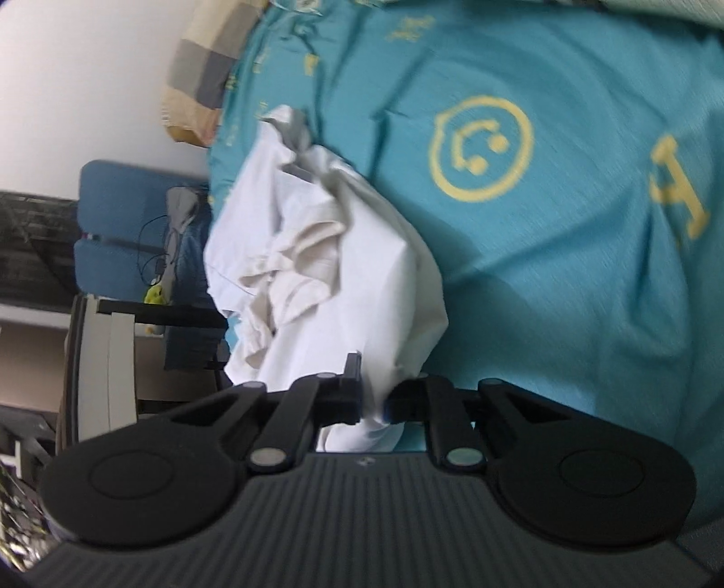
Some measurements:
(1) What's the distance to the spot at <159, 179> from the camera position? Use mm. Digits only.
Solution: 1176
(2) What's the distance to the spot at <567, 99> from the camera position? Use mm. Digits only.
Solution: 149
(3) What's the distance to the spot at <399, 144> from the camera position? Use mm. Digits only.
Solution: 241
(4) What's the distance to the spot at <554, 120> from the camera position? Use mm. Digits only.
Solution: 154
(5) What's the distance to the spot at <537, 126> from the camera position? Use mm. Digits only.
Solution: 161
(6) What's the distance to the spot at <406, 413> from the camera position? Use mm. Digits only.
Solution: 97
